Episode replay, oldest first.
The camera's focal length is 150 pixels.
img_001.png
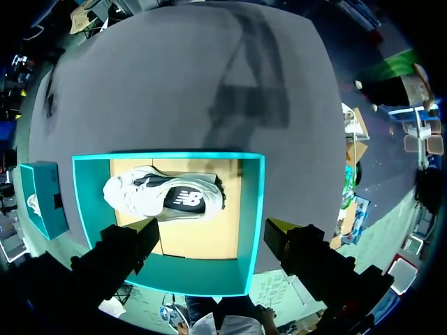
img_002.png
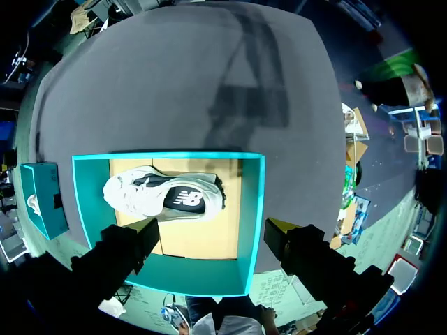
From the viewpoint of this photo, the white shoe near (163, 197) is 23.0 cm away.
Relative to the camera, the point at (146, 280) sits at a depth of 24.1 cm.
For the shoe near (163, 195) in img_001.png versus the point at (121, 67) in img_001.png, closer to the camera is the shoe near (163, 195) in img_001.png.
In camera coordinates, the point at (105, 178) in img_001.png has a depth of 31.4 cm.
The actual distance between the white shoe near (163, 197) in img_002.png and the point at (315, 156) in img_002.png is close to 38.5 cm.
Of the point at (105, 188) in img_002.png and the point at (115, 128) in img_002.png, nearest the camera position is the point at (105, 188) in img_002.png.
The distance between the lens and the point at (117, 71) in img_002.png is 31.0 cm.
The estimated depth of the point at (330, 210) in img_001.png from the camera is 36.2 cm.
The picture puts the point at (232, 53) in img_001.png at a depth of 31.5 cm.
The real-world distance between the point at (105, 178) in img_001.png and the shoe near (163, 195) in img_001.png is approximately 22.7 cm.
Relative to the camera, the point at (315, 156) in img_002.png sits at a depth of 34.5 cm.
